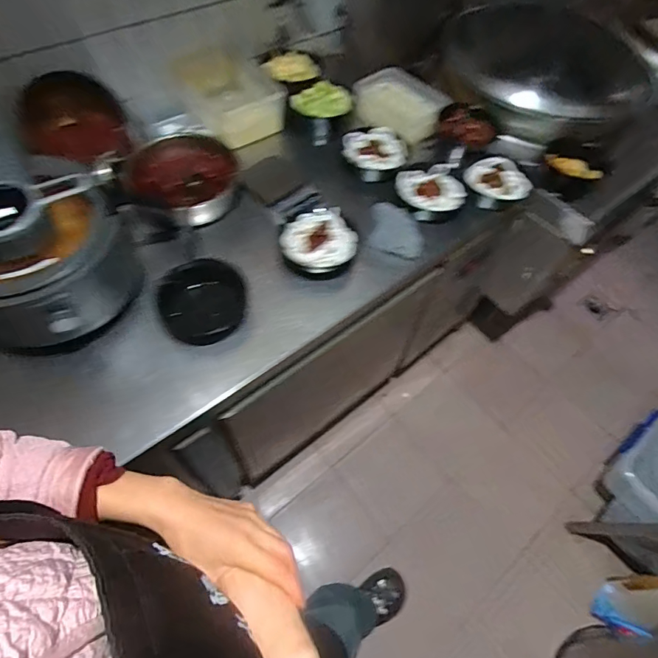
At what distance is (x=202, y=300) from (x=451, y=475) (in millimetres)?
1138

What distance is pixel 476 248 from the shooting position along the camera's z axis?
105.9 cm

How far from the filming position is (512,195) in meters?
1.003

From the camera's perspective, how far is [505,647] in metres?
1.263

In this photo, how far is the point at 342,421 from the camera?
5.196 ft

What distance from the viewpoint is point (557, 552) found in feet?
4.638

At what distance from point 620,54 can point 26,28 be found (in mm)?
1359

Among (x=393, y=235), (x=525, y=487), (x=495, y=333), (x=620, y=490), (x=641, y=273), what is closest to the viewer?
(x=393, y=235)

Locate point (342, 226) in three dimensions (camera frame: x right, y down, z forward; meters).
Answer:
(0.029, -0.221, 0.895)

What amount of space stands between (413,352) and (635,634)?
1029mm

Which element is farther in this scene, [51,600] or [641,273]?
[641,273]

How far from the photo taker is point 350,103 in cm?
104.7

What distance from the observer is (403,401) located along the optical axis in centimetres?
160.7

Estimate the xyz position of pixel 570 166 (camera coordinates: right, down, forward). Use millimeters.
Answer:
(656, -442, 1131)

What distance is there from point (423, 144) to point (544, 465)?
4.062 ft

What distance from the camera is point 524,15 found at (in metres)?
1.021

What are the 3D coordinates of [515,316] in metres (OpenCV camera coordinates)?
(0.860, -0.056, 1.916)

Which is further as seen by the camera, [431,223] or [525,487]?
[525,487]

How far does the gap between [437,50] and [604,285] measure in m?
1.393

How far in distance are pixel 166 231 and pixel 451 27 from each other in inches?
41.65

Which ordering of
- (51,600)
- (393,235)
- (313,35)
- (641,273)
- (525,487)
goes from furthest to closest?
1. (641,273)
2. (525,487)
3. (313,35)
4. (393,235)
5. (51,600)

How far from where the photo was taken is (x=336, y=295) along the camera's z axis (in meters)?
0.874
